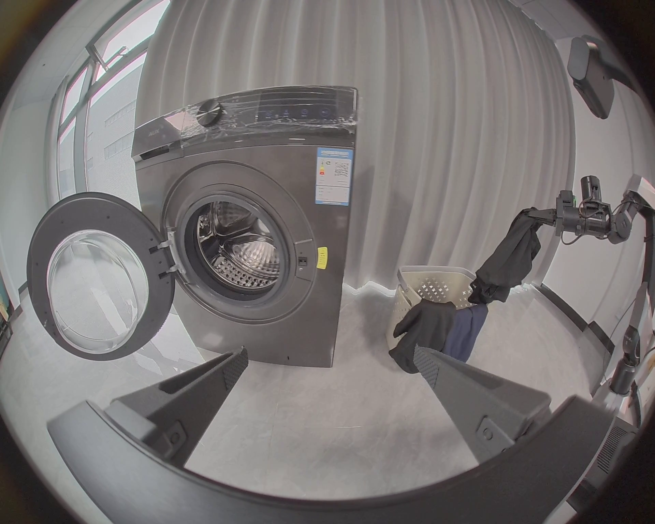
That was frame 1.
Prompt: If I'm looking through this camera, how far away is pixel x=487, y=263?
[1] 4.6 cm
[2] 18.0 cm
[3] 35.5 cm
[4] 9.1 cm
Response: [3] 35.5 cm

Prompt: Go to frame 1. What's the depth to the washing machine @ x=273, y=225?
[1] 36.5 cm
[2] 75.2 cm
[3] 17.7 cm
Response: [1] 36.5 cm

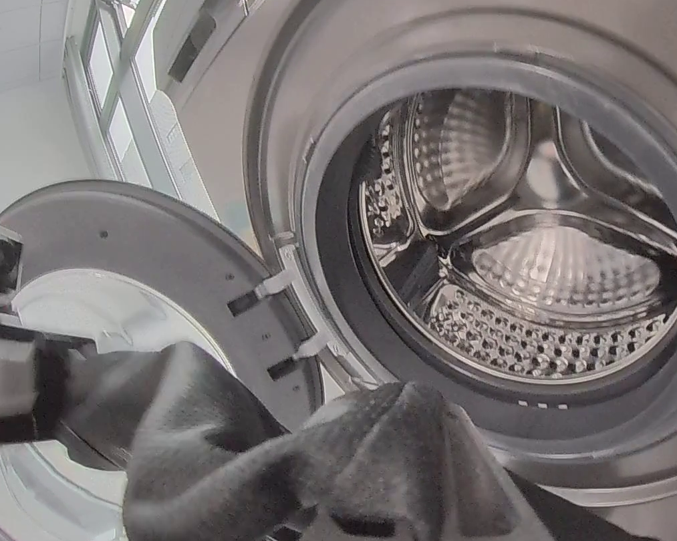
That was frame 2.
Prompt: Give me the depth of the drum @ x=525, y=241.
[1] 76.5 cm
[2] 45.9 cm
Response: [2] 45.9 cm

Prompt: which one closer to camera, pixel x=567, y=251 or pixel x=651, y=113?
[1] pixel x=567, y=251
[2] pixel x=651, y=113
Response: [2] pixel x=651, y=113

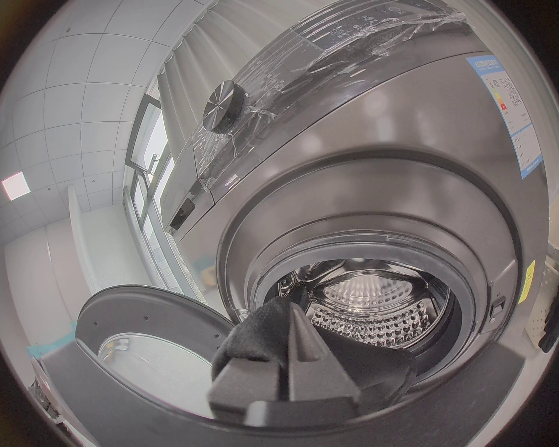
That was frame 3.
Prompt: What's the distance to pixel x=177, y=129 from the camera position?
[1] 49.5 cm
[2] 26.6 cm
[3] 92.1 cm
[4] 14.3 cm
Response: [3] 92.1 cm

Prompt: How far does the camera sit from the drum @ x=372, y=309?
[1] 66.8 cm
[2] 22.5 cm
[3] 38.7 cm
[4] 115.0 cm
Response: [3] 38.7 cm

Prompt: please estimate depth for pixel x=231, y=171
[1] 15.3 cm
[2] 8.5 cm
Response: [1] 15.3 cm

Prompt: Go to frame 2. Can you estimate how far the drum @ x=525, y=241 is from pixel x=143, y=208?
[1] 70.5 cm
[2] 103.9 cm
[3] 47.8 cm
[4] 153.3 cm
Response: [3] 47.8 cm

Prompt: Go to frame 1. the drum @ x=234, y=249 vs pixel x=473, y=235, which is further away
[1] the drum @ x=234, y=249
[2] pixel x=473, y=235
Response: [2] pixel x=473, y=235

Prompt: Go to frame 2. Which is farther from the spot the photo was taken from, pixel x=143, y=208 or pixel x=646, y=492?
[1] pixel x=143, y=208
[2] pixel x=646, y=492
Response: [1] pixel x=143, y=208

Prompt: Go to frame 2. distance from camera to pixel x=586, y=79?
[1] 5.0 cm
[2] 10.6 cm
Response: [2] 10.6 cm

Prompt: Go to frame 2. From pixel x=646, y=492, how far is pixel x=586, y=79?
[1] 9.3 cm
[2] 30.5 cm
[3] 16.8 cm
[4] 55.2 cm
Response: [2] 30.5 cm

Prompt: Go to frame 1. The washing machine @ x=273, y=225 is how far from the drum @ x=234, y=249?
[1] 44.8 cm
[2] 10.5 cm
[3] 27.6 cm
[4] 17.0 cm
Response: [1] 44.8 cm

